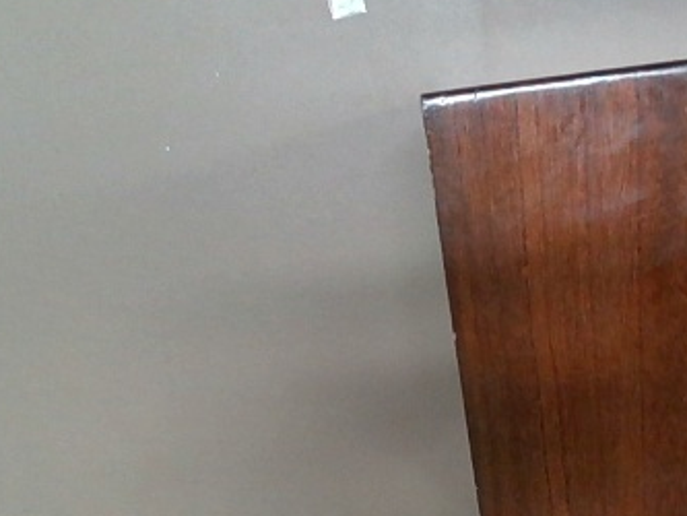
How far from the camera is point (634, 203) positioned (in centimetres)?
35.0

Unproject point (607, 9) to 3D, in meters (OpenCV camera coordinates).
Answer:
(0.180, -0.171, 0.528)

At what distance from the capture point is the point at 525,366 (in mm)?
373

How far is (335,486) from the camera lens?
629 mm

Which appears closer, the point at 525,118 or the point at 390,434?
the point at 525,118

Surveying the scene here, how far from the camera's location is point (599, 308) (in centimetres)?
36.2

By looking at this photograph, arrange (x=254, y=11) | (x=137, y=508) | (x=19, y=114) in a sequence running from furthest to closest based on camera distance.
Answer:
(x=137, y=508) → (x=19, y=114) → (x=254, y=11)

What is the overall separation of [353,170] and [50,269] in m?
0.239

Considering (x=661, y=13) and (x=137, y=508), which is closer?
(x=661, y=13)

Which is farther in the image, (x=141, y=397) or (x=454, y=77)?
(x=141, y=397)

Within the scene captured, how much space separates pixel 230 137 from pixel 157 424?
0.229m

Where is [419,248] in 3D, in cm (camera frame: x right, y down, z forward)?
(5.7, -0.7, 58.2)

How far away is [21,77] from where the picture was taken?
606 mm

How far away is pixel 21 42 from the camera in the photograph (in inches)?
23.67

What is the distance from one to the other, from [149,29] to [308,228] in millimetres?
174

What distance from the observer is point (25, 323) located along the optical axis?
2.110ft

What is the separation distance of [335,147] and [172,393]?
22.7 centimetres

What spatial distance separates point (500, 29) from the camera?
1.783 feet

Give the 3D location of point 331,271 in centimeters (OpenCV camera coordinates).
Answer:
(-0.7, 1.0, 59.7)

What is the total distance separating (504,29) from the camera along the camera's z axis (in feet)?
1.781

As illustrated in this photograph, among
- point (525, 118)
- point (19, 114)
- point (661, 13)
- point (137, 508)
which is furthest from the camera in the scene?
point (137, 508)

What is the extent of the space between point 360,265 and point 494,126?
252 mm

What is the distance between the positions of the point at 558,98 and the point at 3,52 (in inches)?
16.70
